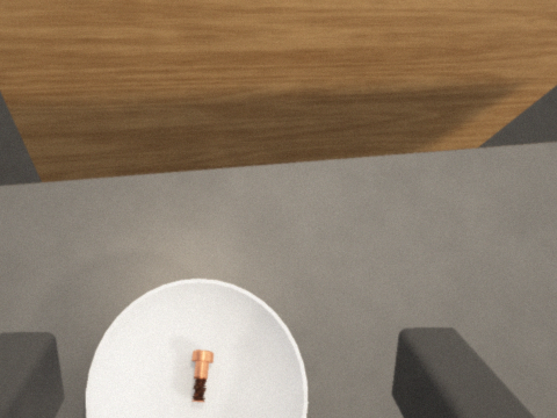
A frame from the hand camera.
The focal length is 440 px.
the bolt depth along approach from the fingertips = 21.7 centimetres
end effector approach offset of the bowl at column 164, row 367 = 22.8 centimetres
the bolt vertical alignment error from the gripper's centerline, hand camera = 17.2 centimetres down
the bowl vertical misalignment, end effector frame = 17.5 centimetres down
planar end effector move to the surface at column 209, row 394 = 1.3 centimetres to the left / 19.4 centimetres down
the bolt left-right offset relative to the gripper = 1.9 centimetres to the left
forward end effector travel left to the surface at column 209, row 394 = 21.9 centimetres
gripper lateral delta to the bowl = 5.1 centimetres to the left
